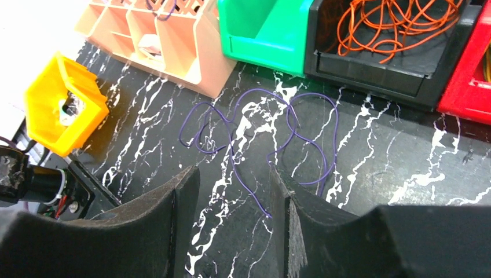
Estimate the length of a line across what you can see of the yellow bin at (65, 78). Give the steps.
Physical size ~ 17.3 cm
Opposite edges: (36, 140), (90, 72)
Size in the image = sqrt((90 - 36)**2 + (140 - 72)**2) = 87 px
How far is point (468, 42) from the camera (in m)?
0.165
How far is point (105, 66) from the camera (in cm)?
54.1
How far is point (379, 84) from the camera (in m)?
0.220
